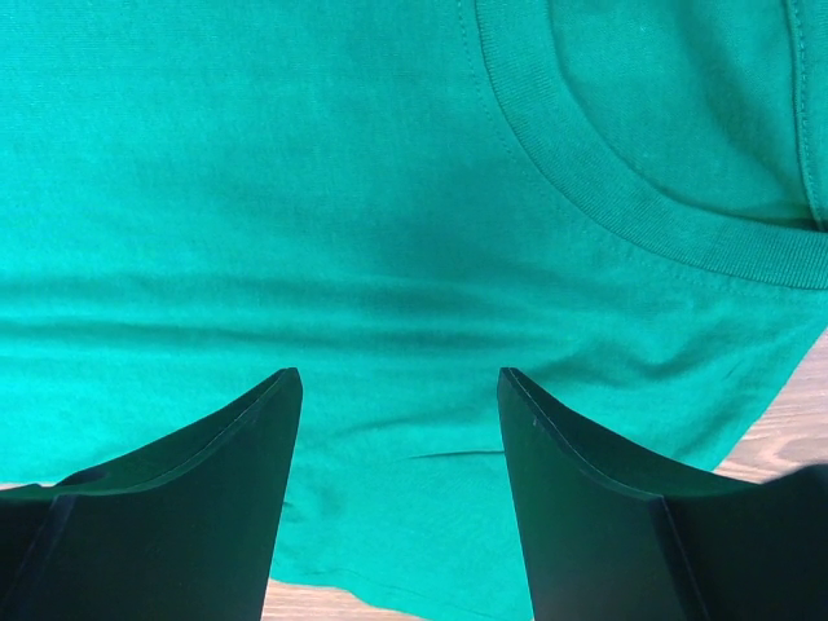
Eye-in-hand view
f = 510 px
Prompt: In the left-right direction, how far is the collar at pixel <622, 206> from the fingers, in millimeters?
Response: right by 71 millimeters

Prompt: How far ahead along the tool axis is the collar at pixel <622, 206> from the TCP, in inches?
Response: 1.8 inches

